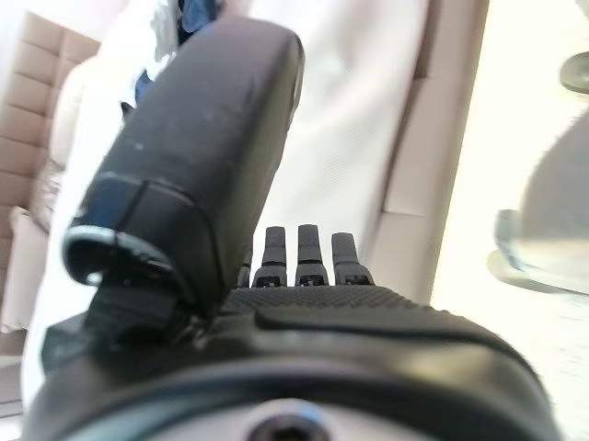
### pixel x=376, y=197 or pixel x=462, y=204 nearer to camera
Reply in plain English.
Pixel x=376, y=197 is in front.

### i need the depth for pixel x=446, y=169
Reply in plain English.
43.0 cm from the camera.

### Judging by depth only, is pixel x=439, y=153 nearer to the viewer than pixel x=569, y=96? (Y/N)
Y.

### What distance is there between pixel x=569, y=96 and pixel x=439, y=153? Reply in plain English.
About 35.9 cm.

### How far does pixel x=530, y=103 sit from pixel x=462, y=204? Reply in plain English.
The distance is about 23.9 cm.

